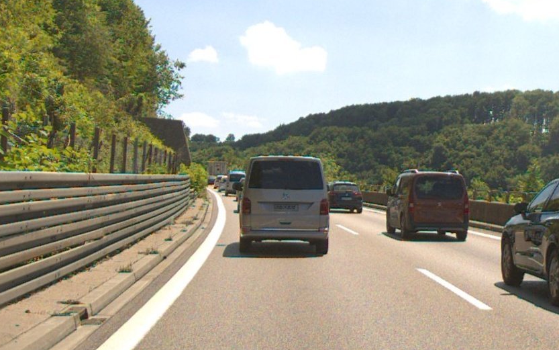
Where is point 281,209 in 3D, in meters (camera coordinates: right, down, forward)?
(0.04, 0.65, 21.58)

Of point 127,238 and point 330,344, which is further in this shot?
point 127,238

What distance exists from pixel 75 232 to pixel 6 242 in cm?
417

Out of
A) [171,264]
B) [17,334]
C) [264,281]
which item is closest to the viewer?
[17,334]

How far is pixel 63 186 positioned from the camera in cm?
1427

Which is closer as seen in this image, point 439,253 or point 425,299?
point 425,299

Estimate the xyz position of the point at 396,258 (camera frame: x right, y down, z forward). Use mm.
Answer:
(2334, 1597, 21511)

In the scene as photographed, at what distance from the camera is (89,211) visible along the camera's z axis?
1617 cm

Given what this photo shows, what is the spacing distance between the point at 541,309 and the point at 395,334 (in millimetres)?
3175

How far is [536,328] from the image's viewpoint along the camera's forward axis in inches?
452

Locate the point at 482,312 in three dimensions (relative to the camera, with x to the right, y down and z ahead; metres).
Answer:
(2.43, 1.56, 12.85)

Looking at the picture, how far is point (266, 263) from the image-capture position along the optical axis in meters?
19.8

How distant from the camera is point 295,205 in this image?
21592 millimetres

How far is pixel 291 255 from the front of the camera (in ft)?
71.2

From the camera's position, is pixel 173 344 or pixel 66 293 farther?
pixel 66 293

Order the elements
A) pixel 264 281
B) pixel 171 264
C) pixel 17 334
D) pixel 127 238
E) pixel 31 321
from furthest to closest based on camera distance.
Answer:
pixel 127 238, pixel 171 264, pixel 264 281, pixel 31 321, pixel 17 334

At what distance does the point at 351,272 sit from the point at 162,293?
4.41 metres

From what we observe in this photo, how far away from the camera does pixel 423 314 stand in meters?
12.4

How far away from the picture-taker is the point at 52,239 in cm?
1377

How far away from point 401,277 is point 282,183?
15.3ft

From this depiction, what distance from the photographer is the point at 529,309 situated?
42.4ft

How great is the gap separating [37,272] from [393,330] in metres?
4.35

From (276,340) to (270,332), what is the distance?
0.51 m
